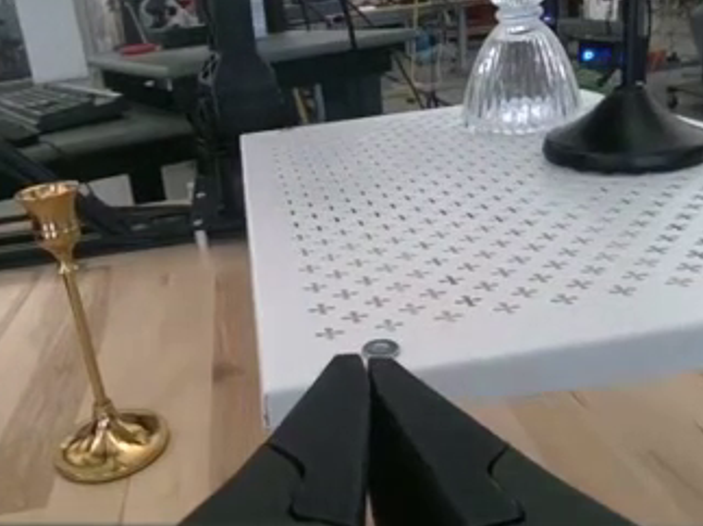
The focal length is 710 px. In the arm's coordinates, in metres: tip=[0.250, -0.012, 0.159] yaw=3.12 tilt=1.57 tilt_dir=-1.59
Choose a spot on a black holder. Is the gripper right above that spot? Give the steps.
Black holder: pixel (630, 140)
Where the gripper would land: below the image
Error right in the image ≈ 0.128 m
Error up in the image ≈ 0.202 m
Image right, in the arm's axes = (cos(yaw), sin(yaw)) = (cos(3.12), sin(3.12)) = (-1.000, 0.022)
Image up, in the arm's axes = (-sin(yaw), cos(yaw)) = (-0.022, -1.000)
Move = error right * image right + error up * image up = 0.128 * (-1.000, 0.022) + 0.202 * (-0.022, -1.000) = (-0.132, -0.199) m
New position = tip + move = (0.250, -0.012) + (-0.132, -0.199) = (0.118, -0.211) m
Distance to move = sqrt((-0.132)^2 + (-0.199)^2) = 0.239 m
Lined up (within 0.02 m)? 0.239 >= 0.02, so no
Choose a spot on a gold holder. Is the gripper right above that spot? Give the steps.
Gold holder: pixel (116, 444)
Where the gripper would land: below the image
Error right in the image ≈ -0.140 m
Error up in the image ≈ 0.254 m
Image right, in the arm's axes = (cos(yaw), sin(yaw)) = (cos(3.12), sin(3.12)) = (-1.000, 0.022)
Image up, in the arm's axes = (-sin(yaw), cos(yaw)) = (-0.022, -1.000)
Move = error right * image right + error up * image up = -0.140 * (-1.000, 0.022) + 0.254 * (-0.022, -1.000) = (0.134, -0.257) m
New position = tip + move = (0.250, -0.012) + (0.134, -0.257) = (0.384, -0.269) m
Distance to move = sqrt(0.134^2 + (-0.257)^2) = 0.290 m
Lined up (within 0.02 m)? 0.290 >= 0.02, so no
